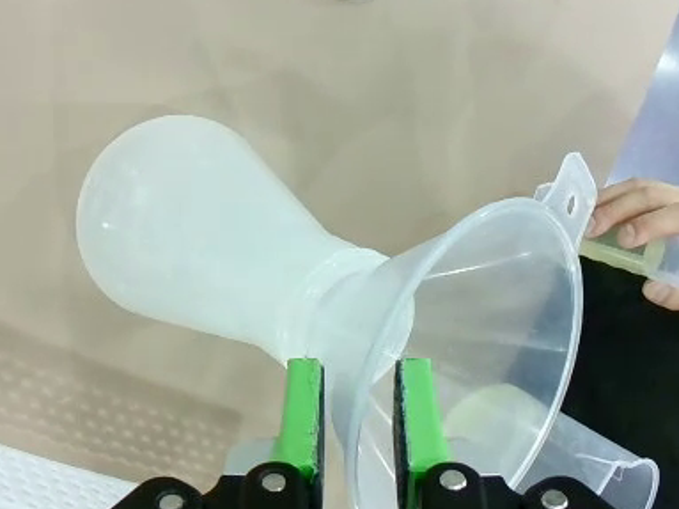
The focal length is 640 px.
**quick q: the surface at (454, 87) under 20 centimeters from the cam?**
Nope

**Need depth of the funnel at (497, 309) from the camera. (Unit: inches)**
7.4

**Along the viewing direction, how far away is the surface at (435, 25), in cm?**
39.5

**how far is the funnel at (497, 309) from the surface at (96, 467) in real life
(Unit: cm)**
26.2

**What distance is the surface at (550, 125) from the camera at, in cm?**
48.6

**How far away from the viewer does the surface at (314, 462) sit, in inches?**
4.4

